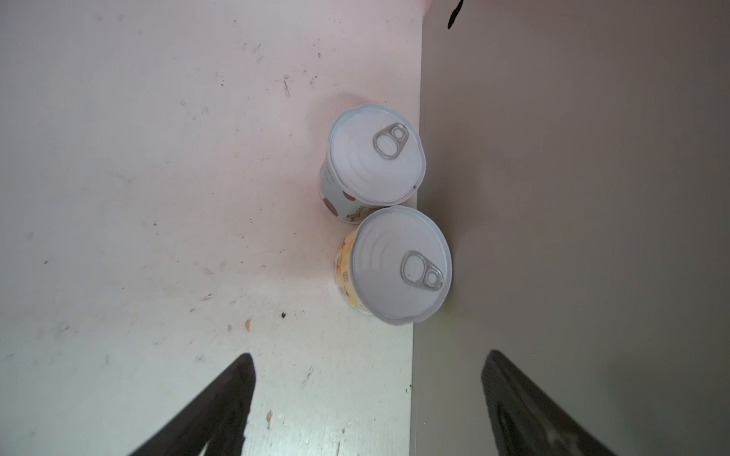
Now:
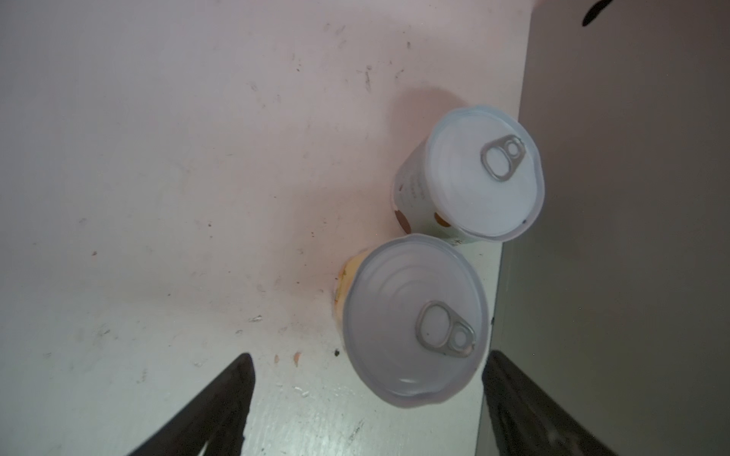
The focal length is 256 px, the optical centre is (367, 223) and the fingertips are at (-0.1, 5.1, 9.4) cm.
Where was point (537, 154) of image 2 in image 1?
[418, 134]
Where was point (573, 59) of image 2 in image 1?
[447, 55]
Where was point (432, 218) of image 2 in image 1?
[342, 195]
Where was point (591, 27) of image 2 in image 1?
[454, 28]
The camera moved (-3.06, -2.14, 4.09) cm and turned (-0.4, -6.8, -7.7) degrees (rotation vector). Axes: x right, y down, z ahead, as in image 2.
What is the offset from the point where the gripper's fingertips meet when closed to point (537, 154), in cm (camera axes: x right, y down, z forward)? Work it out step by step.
In image 1: (418, 134)
Lens distortion: small
With the camera's turn undone = (418, 134) rotated by (0.4, 6.8, 7.7) degrees = (463, 139)
Disparity in x = 463 - 537 = -74 px
Pixels from centre = 463 - 367 = 96 px
Depth = (focal length * move right - pixels from centre * move ahead) / disparity = (256 * (-3.06) - 96 * 4.09) / (-74) = (-783.36 - 392.64) / (-74) = -1176 / (-74) = 15.9 cm
Right of the camera ≈ 10.6 cm
Down from the camera ≈ -4.0 cm
Offset = (right, down, depth) - fingertips = (10.6, -4.0, 15.9) - (-0.1, 5.1, 9.4) = (10.7, -9.1, 6.5) cm
Would the fingertips close on that exact spot? no
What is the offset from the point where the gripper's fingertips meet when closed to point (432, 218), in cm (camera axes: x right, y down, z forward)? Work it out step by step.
In image 1: (342, 195)
Lens distortion: small
With the camera's turn undone = (342, 195) rotated by (0.4, 6.8, 7.7) degrees = (376, 192)
Disparity in x = 376 - 432 = -56 px
Pixels from centre = 376 - 367 = 9 px
Depth = (focal length * move right - pixels from centre * move ahead) / disparity = (256 * (-3.06) - 9 * 4.09) / (-56) = (-783.36 - 36.81) / (-56) = -820.17 / (-56) = 14.6 cm
Right of the camera = (x - centre x) * depth / focal length = (432 - 367) * 14.6 / 256 = 3.7 cm
Down from the camera = (y - centre y) * depth / focal length = (218 - 223) * 14.6 / 256 = -0.3 cm
Offset = (right, down, depth) - fingertips = (3.7, -0.3, 14.6) - (-0.1, 5.1, 9.4) = (3.8, -5.4, 5.2) cm
Would the fingertips close on that exact spot? no
